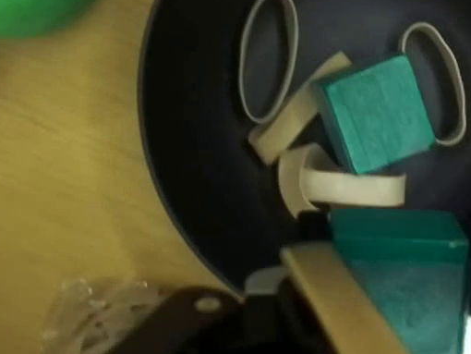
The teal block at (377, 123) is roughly 4 cm across.
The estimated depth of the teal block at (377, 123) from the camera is 27 cm.
